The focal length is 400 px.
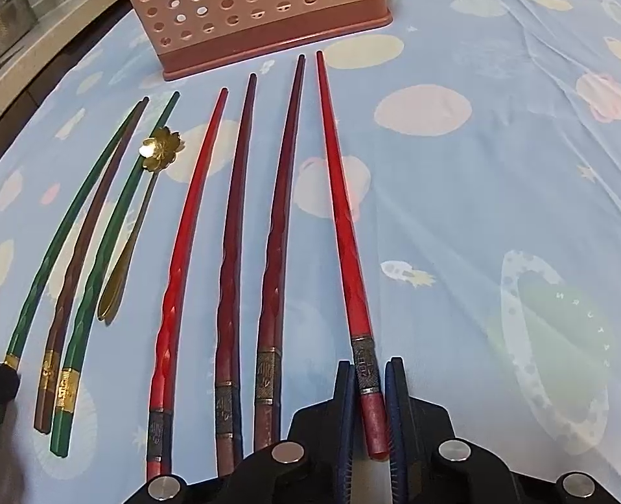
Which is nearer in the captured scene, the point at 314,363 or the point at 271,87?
the point at 314,363

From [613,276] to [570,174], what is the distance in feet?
0.174

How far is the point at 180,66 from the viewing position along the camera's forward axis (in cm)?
28.5

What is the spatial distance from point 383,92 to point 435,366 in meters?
0.152

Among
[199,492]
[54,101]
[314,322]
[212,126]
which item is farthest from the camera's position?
[54,101]

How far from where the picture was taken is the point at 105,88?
1.076 feet

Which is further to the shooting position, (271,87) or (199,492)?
(271,87)

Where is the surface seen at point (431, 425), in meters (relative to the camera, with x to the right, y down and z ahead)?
(0.027, 0.040, 0.083)

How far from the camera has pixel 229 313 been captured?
151 millimetres

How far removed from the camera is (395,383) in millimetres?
107

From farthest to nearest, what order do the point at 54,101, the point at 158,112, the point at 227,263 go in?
the point at 54,101
the point at 158,112
the point at 227,263

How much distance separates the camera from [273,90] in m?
0.235

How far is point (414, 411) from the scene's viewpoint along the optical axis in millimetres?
88

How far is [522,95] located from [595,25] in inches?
5.72

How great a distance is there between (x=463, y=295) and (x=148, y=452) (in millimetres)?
129

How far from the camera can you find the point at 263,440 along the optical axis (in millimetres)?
120

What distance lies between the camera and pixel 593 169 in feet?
0.478

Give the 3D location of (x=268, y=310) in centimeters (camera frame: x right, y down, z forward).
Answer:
(-1.6, 2.1, 14.8)

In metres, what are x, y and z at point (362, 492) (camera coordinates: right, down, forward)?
(0.013, 0.072, 0.104)

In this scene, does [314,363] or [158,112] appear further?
[158,112]

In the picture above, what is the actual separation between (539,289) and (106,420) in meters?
0.175

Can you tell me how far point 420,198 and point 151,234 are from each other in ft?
0.424

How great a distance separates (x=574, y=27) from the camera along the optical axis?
0.715 ft
